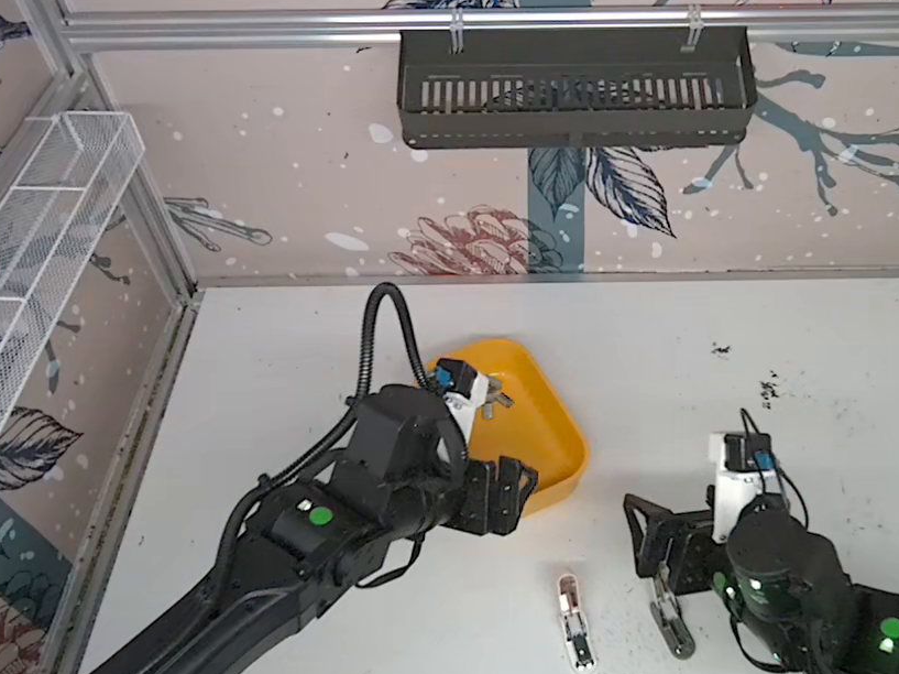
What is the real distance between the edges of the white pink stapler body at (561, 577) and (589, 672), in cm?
10.3
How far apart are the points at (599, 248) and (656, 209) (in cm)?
10.5
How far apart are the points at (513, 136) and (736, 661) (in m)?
0.598
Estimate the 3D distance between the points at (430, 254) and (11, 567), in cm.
68.2
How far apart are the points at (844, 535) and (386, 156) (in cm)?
77.5
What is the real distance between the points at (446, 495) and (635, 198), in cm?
65.7
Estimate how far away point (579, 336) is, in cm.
116.4
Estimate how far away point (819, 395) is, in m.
1.092
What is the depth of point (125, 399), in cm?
115.8
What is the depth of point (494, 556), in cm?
95.7
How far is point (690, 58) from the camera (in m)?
0.942
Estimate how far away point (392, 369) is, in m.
1.131
